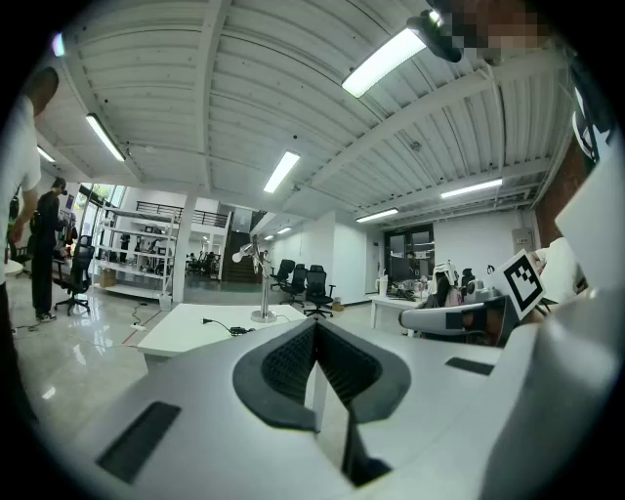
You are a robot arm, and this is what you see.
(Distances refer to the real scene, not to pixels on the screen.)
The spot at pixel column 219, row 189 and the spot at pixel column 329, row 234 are 10 ft apart.
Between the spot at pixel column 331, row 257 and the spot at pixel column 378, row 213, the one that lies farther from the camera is the spot at pixel column 331, row 257.
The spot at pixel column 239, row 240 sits 19 ft from the camera.
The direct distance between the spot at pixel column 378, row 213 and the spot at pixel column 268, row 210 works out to 10 ft.
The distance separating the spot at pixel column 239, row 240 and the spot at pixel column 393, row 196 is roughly 18 ft.
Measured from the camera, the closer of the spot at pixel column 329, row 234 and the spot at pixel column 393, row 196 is the spot at pixel column 393, row 196.
